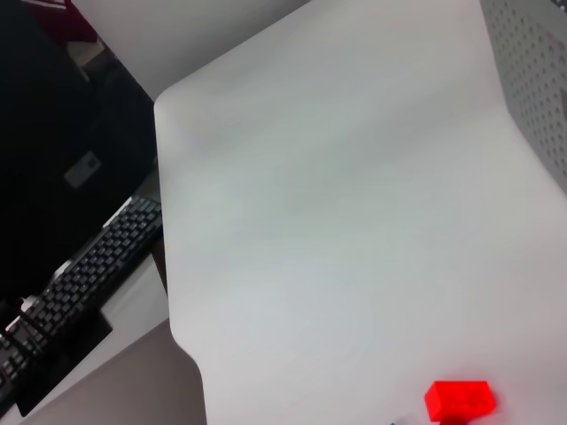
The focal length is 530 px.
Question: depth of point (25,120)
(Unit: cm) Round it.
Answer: Depth: 66 centimeters.

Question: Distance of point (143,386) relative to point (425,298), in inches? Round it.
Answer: Around 19 inches, point to point.

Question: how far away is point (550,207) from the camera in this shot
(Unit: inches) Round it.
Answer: Approximately 14 inches.

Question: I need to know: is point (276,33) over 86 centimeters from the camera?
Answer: no

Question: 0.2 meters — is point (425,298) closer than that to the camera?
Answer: no

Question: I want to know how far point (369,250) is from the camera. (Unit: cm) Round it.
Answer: Roughly 40 centimeters from the viewpoint.

